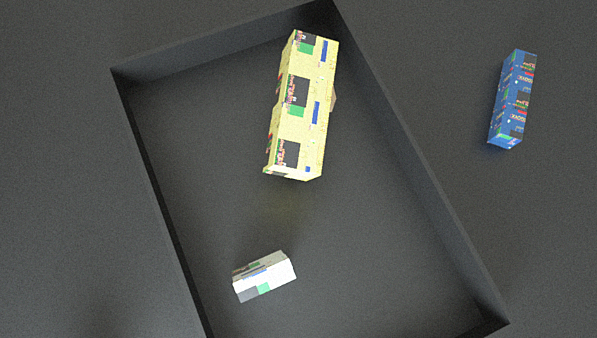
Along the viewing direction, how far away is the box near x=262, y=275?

57.3cm

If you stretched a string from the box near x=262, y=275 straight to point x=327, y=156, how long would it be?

23.8cm

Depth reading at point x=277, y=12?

71.0cm

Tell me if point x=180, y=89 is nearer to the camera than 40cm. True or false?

false

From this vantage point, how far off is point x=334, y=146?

72.1cm

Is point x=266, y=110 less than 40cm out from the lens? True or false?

false

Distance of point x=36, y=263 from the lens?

63.5cm

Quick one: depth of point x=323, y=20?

79.0cm

